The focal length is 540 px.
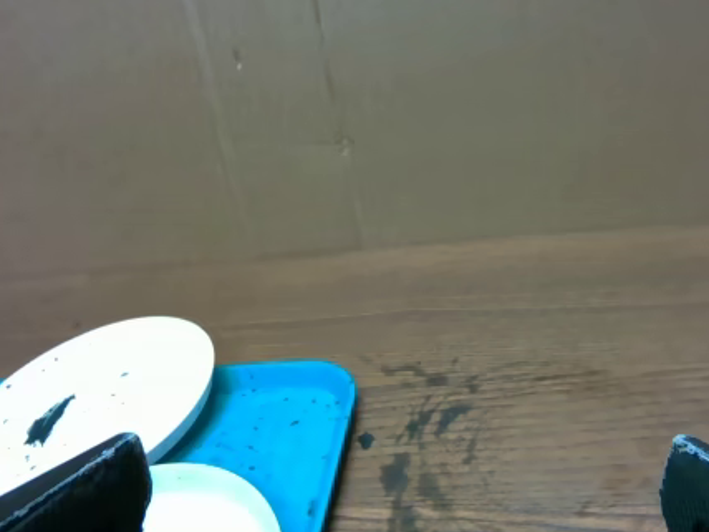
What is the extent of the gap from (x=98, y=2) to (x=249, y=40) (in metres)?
0.17

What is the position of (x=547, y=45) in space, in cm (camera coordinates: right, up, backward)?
(18.6, 21.2, -50.1)

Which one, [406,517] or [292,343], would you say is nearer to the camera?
[406,517]

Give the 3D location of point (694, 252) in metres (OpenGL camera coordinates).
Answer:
(0.325, 0.013, -0.483)

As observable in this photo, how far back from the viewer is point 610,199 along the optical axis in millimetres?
549

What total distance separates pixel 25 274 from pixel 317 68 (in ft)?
1.71

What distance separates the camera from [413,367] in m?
0.42

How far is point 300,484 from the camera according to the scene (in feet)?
1.08

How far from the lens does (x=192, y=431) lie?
398 millimetres

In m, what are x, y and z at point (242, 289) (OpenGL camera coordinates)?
(-0.123, -0.026, -0.613)

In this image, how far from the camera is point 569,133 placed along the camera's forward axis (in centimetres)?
53.1

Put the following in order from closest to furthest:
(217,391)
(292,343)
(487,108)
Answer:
(217,391) < (292,343) < (487,108)

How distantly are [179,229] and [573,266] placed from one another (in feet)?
1.55

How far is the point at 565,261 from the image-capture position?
1.702 ft

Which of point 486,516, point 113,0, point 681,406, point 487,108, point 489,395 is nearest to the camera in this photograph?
point 486,516

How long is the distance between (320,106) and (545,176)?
252 millimetres

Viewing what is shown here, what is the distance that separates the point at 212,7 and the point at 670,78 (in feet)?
1.51

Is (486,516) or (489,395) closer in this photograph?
(486,516)

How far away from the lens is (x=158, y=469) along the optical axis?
13.23 inches

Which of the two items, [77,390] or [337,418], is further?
[77,390]

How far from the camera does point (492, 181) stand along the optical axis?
572 mm

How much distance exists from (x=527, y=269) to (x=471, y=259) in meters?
0.07

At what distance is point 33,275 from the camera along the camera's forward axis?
0.79m
